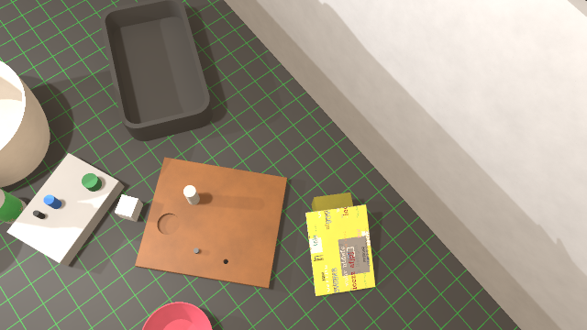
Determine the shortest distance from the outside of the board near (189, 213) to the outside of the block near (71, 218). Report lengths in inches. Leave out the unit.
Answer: 2.3
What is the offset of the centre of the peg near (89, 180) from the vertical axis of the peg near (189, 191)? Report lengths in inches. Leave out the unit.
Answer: 6.4
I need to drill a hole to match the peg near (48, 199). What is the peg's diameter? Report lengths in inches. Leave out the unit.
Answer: 0.6
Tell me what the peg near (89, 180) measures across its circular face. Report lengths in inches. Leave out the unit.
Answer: 1.0
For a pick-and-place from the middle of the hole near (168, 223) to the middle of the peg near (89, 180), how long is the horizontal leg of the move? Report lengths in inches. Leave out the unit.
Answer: 5.4
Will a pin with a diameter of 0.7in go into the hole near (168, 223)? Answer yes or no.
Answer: Yes.
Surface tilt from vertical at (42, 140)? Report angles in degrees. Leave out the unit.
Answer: 11
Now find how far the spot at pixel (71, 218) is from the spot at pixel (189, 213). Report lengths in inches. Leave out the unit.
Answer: 7.2
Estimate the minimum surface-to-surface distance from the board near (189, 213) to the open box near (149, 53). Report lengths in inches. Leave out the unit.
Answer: 1.7
